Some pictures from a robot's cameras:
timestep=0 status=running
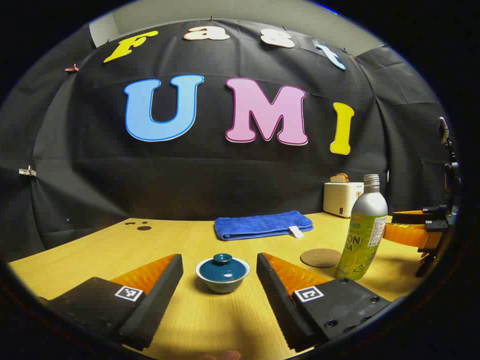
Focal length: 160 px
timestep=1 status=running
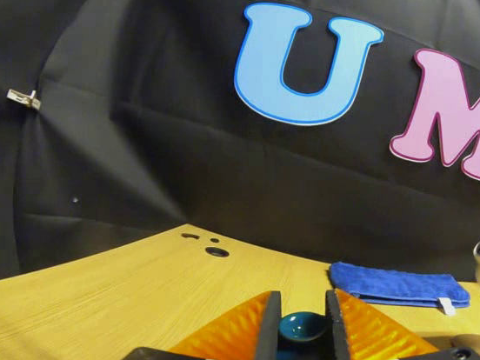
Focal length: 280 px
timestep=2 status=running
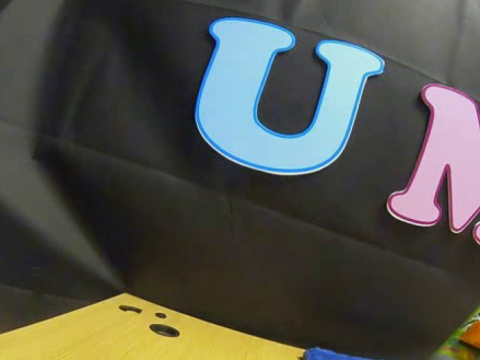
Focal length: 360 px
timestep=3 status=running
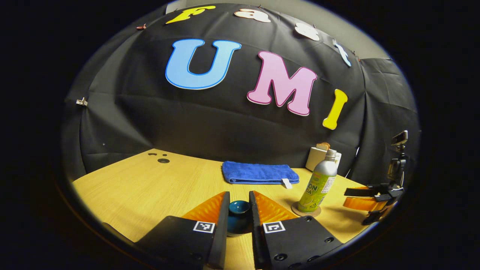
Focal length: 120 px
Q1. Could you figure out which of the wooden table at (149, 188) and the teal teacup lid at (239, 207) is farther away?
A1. the wooden table

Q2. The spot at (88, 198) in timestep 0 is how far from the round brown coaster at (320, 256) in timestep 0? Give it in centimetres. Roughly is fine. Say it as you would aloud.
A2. eighty-four centimetres

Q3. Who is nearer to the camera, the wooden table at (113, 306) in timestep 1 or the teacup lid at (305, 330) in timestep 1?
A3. the teacup lid

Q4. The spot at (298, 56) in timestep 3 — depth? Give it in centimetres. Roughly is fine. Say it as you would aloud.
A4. forty-eight centimetres

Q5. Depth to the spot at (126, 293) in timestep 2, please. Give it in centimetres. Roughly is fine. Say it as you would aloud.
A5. seventy centimetres

